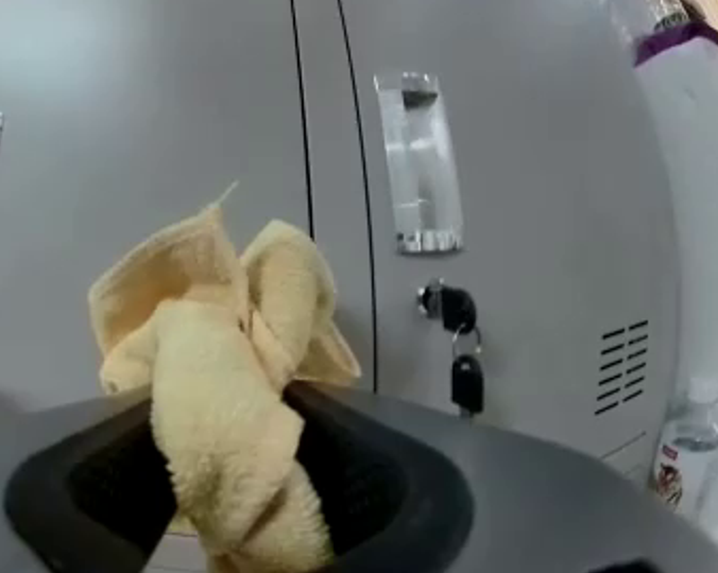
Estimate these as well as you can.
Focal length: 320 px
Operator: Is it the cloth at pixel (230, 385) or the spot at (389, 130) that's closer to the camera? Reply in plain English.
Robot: Looking at the cloth at pixel (230, 385) and the spot at (389, 130), the camera sits closer to the cloth at pixel (230, 385).
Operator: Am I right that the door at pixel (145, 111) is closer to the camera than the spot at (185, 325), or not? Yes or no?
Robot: no
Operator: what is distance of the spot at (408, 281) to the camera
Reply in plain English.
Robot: In camera coordinates, the spot at (408, 281) has a depth of 7.0 inches.
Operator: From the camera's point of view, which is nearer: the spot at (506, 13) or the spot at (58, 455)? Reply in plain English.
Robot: Weighing the spot at (506, 13) against the spot at (58, 455) for camera distance, the nearer is the spot at (58, 455).
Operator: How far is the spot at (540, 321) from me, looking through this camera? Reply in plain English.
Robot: In this image, the depth of the spot at (540, 321) is roughly 8.1 inches.
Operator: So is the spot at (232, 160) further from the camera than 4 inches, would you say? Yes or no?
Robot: yes
